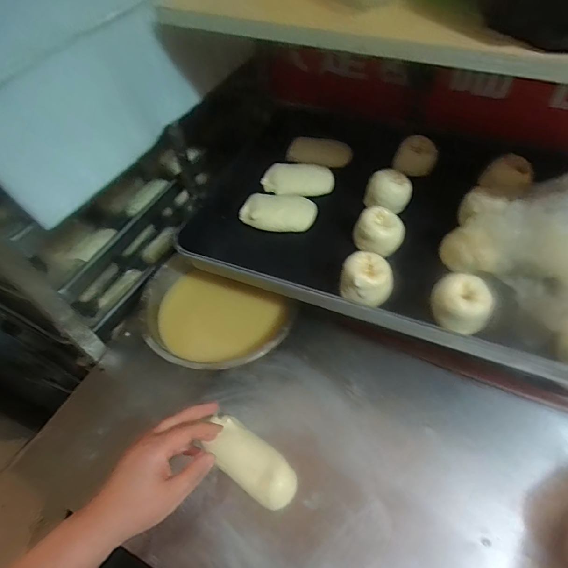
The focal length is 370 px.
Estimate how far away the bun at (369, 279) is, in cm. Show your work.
Edge pixels: (366, 251), (366, 306)
Actual size ~ 6.6 cm
Size in the image = 306 - 251 = 55 px
Distance = focal length * actual size / size in the image = 370 * 6.6 / 55 = 44.4 cm
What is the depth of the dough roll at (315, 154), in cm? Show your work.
Edge pixels: (288, 147), (352, 157)
Actual size ~ 11.1 cm
Size in the image = sqrt((352 - 288)**2 + (157 - 147)**2) = 65 px
Distance = focal length * actual size / size in the image = 370 * 11.1 / 65 = 63.2 cm
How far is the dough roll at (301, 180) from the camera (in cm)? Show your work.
Edge pixels: (262, 177), (334, 182)
Actual size ~ 11.6 cm
Size in the image = sqrt((334 - 262)**2 + (182 - 177)**2) = 72 px
Distance = focal length * actual size / size in the image = 370 * 11.6 / 72 = 59.6 cm
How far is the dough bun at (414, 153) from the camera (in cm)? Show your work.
Edge pixels: (394, 156), (438, 156)
Actual size ~ 7.1 cm
Size in the image = 438 - 394 = 44 px
Distance = focal length * actual size / size in the image = 370 * 7.1 / 44 = 59.7 cm
